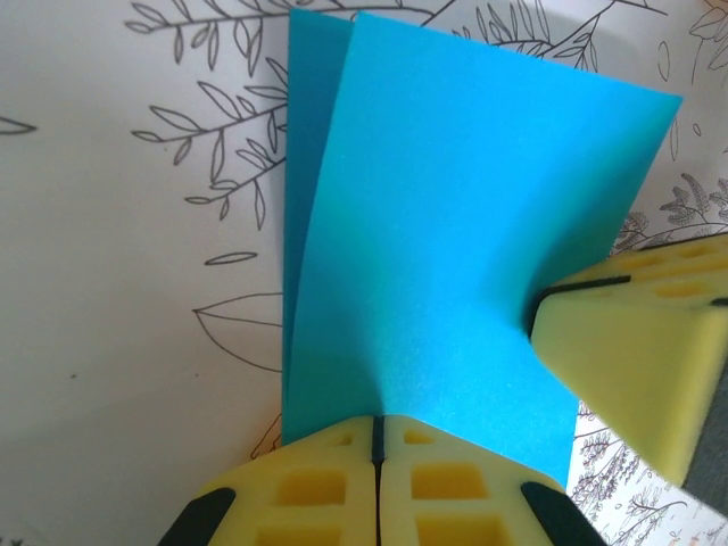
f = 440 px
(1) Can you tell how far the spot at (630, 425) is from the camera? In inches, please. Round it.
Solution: Somewhere near 3 inches.
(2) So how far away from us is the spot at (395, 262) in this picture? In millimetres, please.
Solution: That's 84 millimetres.
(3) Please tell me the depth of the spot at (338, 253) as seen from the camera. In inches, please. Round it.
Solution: Its depth is about 3 inches.
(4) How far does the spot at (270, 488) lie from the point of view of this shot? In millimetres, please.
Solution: Somewhere near 64 millimetres.
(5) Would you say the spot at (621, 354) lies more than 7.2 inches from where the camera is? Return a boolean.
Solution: False
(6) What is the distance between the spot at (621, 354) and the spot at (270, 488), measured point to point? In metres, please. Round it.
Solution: They're about 0.07 metres apart.
